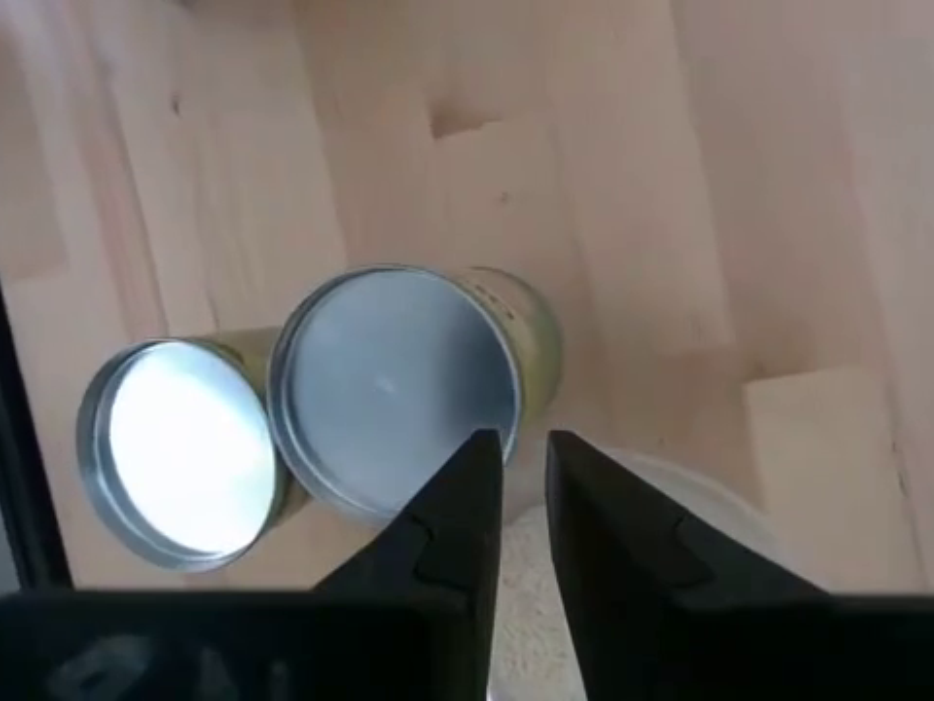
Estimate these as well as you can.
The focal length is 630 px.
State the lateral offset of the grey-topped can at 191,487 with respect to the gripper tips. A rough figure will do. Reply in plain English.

Probably 9 centimetres left.

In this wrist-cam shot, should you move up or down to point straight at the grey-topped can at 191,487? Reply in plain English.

Shift down, then it points at the grey-topped can at 191,487.

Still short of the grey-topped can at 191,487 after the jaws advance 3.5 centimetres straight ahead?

yes

